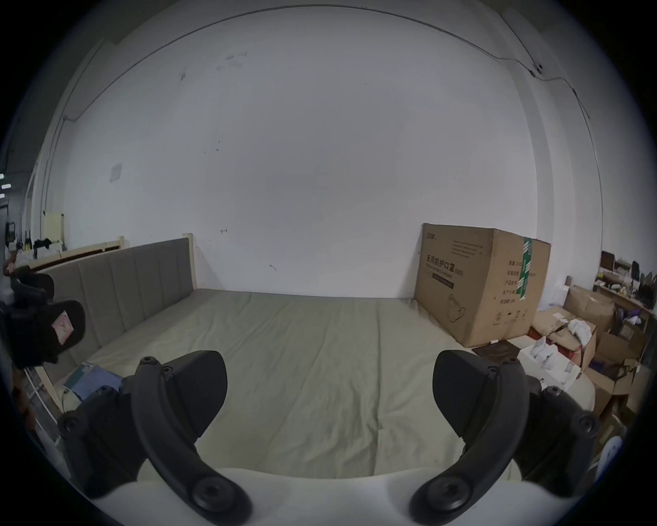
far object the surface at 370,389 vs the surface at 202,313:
The surface at 202,313.
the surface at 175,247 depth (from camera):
913 mm.
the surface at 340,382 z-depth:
496 mm.
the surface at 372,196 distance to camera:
1083 mm.
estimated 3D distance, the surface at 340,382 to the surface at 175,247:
1112 mm.
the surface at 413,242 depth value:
1144 mm.
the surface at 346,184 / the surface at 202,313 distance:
1049 mm.
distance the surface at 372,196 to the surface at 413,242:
389 mm.
